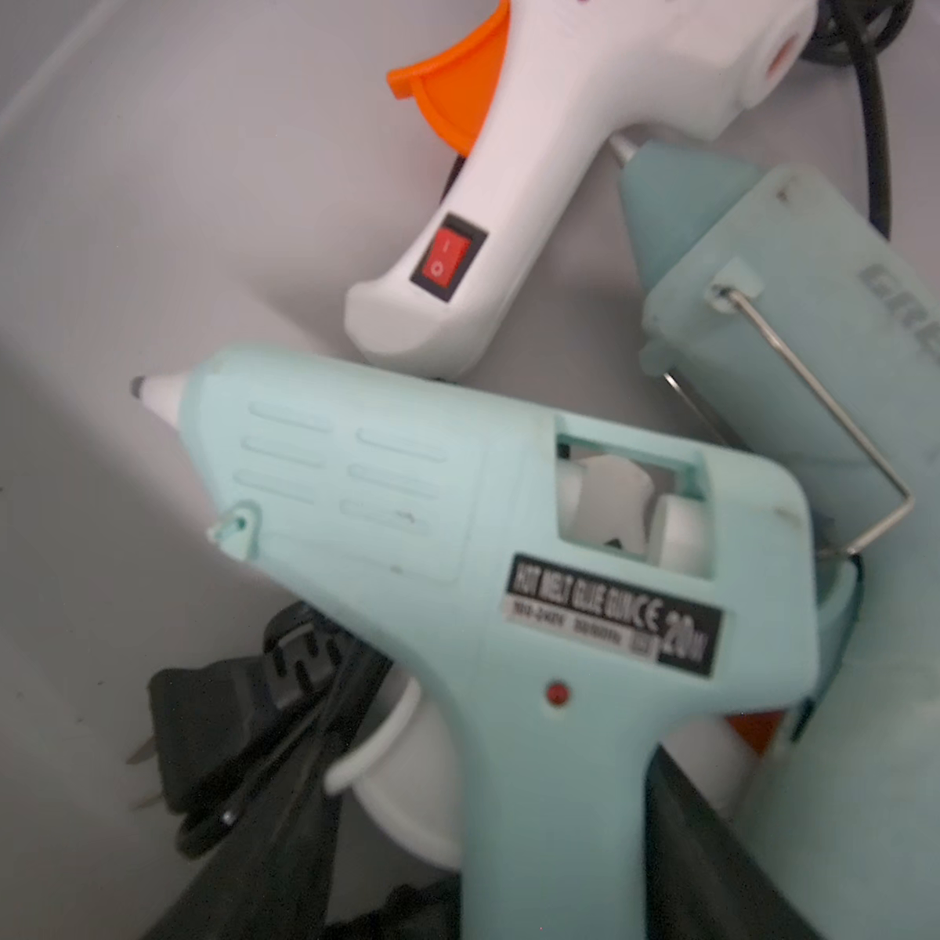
[request] what move, relative to the hand itself, reaches the mint glue gun @ (471,529)
In mm, please. Number only. Count left and up and forward as positive.
[reply] 1, 48, -2
